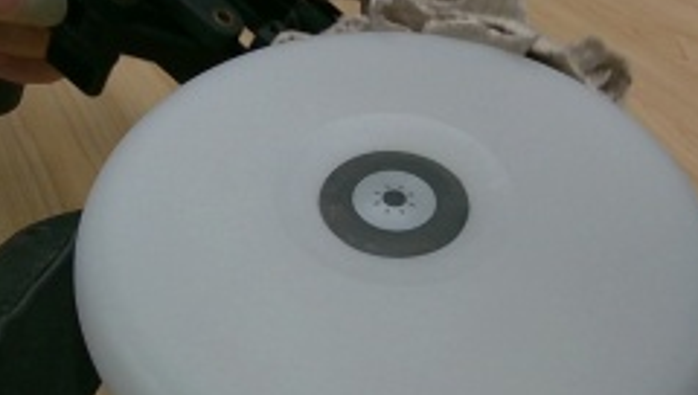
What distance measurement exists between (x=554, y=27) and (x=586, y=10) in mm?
29

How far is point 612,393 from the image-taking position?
0.058 meters

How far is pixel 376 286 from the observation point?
0.065 m

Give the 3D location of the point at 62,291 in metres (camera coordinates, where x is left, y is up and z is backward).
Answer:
(0.034, -0.011, -0.073)

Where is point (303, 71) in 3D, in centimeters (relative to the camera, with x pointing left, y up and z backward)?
(0.6, 1.7, -8.7)

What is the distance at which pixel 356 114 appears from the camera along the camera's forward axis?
82mm

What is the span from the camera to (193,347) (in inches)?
2.38

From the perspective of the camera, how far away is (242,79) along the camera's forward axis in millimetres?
86

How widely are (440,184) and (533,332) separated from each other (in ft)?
0.068

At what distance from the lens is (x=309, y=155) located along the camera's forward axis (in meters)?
0.078

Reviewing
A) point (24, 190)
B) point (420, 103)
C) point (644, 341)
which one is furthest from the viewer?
point (24, 190)

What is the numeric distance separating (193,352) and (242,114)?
3.4 centimetres

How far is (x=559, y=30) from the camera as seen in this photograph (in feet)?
1.104

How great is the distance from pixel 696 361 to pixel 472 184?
0.095 ft

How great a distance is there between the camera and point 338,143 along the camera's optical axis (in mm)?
79

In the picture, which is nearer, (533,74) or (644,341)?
(644,341)

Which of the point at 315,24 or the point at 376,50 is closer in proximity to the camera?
the point at 376,50

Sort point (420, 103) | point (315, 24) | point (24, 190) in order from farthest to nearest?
point (24, 190) → point (315, 24) → point (420, 103)

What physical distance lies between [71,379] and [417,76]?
0.059 m

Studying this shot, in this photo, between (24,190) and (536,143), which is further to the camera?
(24,190)

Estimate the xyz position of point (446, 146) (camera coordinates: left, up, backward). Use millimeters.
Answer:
(-12, 6, -79)

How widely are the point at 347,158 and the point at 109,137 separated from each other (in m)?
0.224

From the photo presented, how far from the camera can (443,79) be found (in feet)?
0.286
